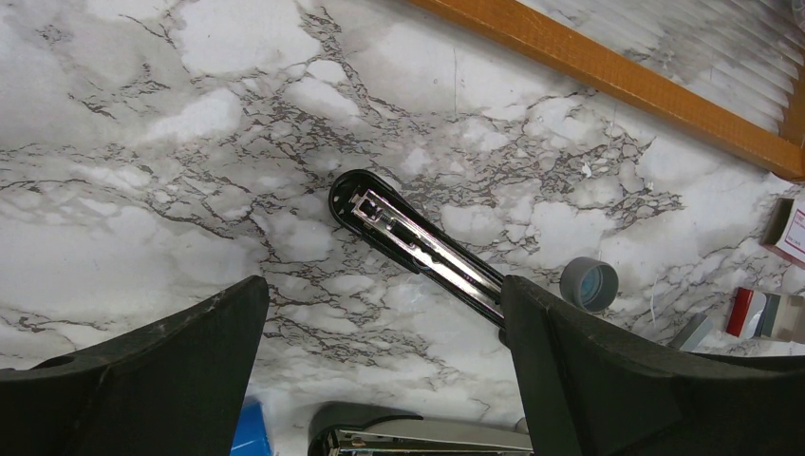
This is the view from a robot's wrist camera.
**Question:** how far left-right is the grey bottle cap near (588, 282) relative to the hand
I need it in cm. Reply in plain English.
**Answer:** Measured sideways from the fingers, the position of the grey bottle cap near (588, 282) is 11.9cm right.

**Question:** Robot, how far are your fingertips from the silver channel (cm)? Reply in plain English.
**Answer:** The distance from the fingertips to the silver channel is 6.0cm.

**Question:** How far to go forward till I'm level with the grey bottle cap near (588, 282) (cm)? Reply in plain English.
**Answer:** Depth-wise, along the approach, the grey bottle cap near (588, 282) lies in front of the fingers by 5.6cm.

